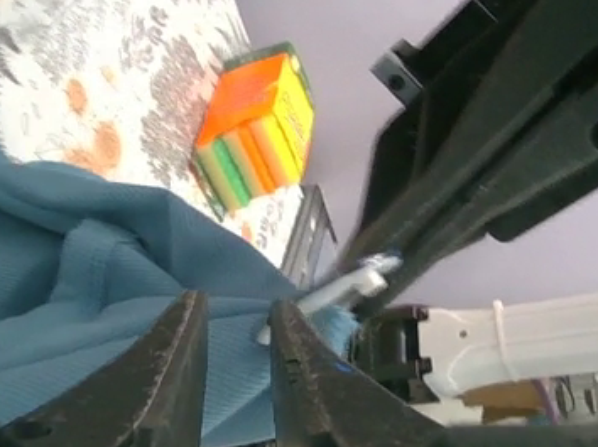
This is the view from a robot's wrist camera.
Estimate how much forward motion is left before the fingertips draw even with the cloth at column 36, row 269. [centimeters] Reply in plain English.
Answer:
In the gripper's forward direction, the gap from the tips to the cloth at column 36, row 269 measures 8.2 cm.
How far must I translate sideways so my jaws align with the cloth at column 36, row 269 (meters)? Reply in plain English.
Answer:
The TCP must translate sideways to align with the cloth at column 36, row 269, by 0.085 m left.
